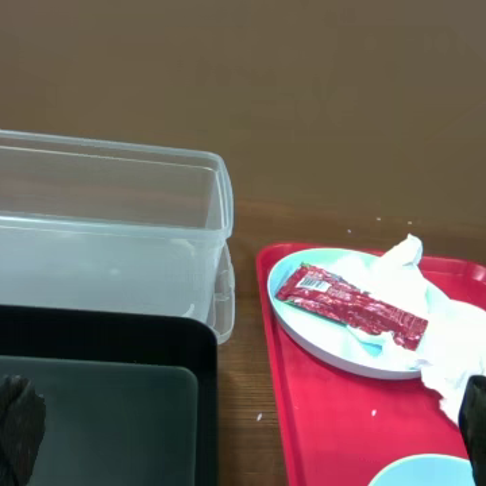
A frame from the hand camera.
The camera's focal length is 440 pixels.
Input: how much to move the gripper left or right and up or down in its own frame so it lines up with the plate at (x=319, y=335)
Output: 5.9 cm to the right and 16.8 cm down.
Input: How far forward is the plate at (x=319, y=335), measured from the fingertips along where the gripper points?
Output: Approximately 23.9 cm.
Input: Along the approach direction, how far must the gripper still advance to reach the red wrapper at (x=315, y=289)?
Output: Approximately 28.2 cm.
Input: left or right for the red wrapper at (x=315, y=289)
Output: Right.
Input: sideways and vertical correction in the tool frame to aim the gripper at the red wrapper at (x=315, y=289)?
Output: 5.9 cm to the right and 14.8 cm down.
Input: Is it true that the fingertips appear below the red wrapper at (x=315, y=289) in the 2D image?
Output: Yes.
